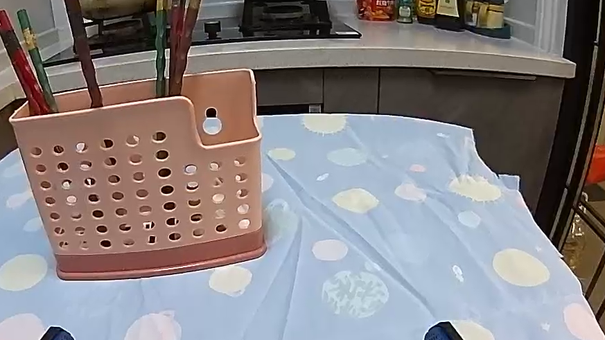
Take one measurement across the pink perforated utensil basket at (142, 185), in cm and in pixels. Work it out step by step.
Real size ≈ 15.8 cm
Edge pixels: (130, 82), (155, 274)
Size in the image = sqrt((155 - 130)^2 + (274 - 82)^2) = 194 px
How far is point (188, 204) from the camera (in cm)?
32.2
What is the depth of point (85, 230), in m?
0.322
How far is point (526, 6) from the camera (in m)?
0.906
